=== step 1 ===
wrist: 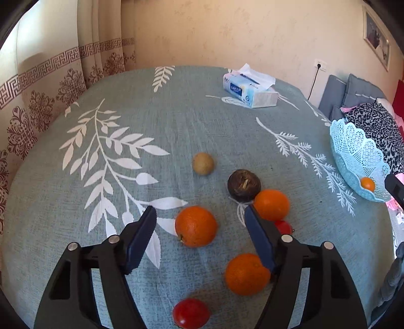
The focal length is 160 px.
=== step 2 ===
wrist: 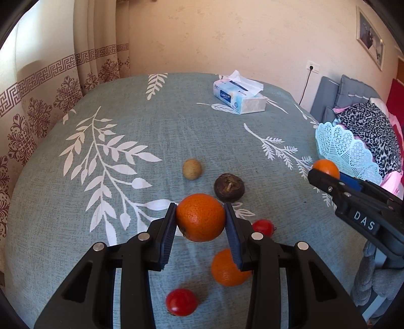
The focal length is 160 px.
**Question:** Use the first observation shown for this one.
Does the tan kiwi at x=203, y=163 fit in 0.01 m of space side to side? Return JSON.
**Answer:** {"result": false}

